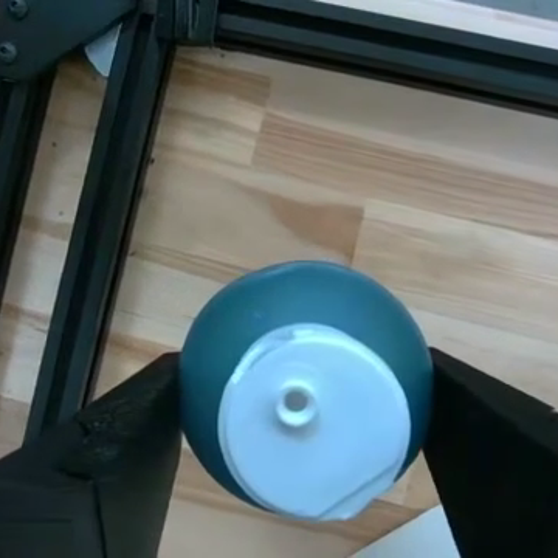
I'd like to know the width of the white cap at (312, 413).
3.1 cm
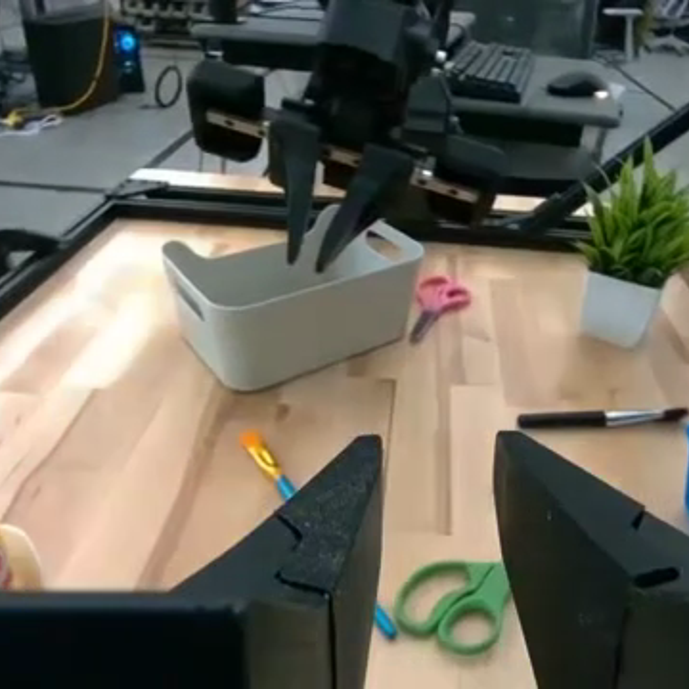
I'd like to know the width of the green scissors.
5.9 cm
